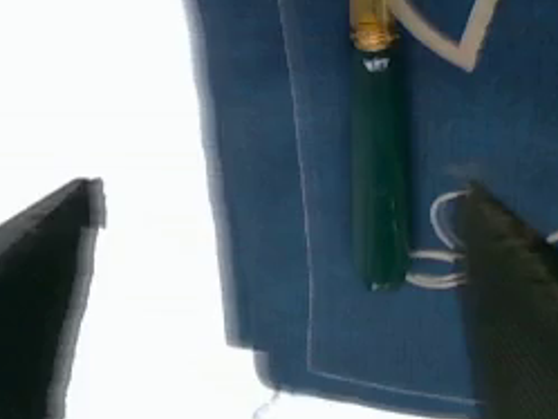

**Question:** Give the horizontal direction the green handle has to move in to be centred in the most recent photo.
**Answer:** Left

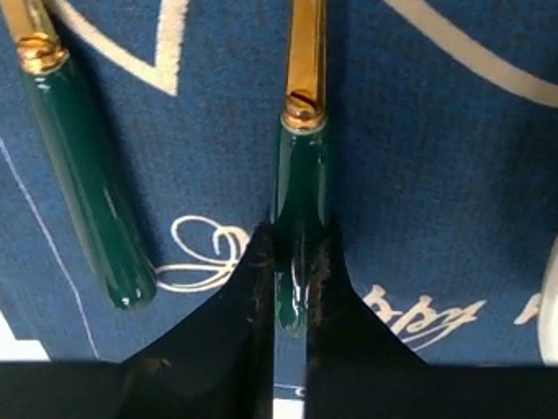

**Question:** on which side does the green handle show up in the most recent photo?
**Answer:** Left

